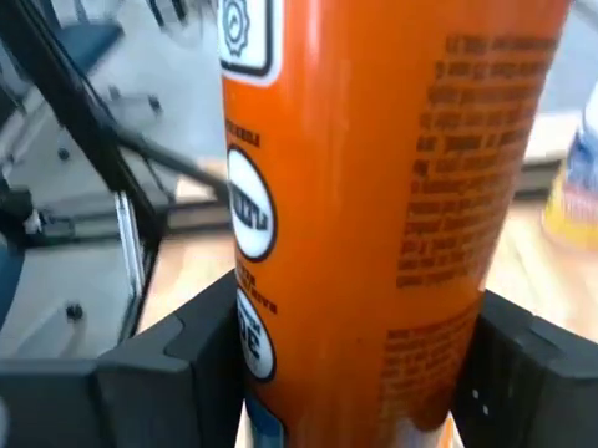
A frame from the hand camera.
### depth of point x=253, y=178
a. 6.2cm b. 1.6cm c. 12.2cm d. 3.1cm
a. 6.2cm

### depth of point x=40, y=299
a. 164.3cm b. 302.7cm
a. 164.3cm

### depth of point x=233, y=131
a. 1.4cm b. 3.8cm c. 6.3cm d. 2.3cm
c. 6.3cm

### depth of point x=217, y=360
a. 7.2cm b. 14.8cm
a. 7.2cm

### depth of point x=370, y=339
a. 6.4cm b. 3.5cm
a. 6.4cm

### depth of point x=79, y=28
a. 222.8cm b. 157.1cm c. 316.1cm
a. 222.8cm

